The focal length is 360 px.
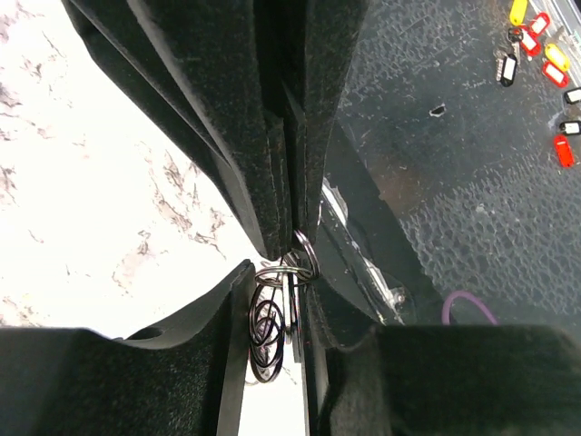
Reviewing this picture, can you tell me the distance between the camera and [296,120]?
71 mm

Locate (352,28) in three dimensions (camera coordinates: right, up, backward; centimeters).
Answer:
(1.0, 3.4, -6.2)

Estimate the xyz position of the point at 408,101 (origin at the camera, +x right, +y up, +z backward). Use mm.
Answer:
(144, 153, -447)

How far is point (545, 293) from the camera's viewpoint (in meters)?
0.472

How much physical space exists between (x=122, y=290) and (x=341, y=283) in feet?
0.740

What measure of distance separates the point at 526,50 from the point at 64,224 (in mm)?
631

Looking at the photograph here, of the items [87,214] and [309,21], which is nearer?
[309,21]

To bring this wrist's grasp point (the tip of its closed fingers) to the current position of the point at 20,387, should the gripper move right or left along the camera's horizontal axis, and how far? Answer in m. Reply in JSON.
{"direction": "left", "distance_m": 0.016}

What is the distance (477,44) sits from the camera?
0.489 metres

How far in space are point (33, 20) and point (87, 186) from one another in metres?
0.171

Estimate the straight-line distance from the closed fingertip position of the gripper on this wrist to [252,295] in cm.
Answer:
2.1

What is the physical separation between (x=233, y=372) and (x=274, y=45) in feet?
0.268

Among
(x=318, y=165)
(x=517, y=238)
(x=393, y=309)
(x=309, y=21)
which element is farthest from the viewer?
(x=517, y=238)

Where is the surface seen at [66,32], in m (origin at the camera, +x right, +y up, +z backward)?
(-0.225, 0.189, -0.349)

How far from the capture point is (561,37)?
0.530 meters

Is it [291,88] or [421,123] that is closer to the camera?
[291,88]

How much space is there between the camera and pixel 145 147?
35.7 centimetres

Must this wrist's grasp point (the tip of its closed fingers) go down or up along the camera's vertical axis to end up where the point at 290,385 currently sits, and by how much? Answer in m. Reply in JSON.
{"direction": "down", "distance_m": 0.151}

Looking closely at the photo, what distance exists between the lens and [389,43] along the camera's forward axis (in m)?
0.450

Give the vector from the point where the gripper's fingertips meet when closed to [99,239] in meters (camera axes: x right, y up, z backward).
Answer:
(-0.178, 0.003, -0.187)

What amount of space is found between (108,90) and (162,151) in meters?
0.079

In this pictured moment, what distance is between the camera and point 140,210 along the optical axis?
13.75 inches

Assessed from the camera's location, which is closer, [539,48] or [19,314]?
[19,314]

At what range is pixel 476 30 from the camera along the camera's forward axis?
0.491 metres

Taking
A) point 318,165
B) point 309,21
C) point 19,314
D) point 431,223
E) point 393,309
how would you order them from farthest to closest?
point 431,223, point 393,309, point 19,314, point 318,165, point 309,21

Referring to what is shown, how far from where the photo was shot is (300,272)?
116mm

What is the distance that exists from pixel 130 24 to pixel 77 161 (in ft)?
1.050
